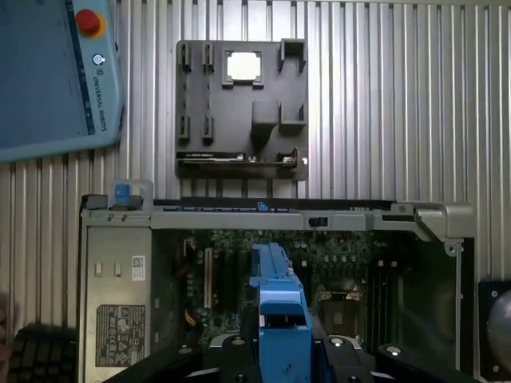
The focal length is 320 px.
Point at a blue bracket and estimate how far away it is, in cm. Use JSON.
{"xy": [284, 343], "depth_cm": 11.1}
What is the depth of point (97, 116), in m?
0.451
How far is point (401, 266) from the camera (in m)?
0.467
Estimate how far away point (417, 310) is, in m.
0.430
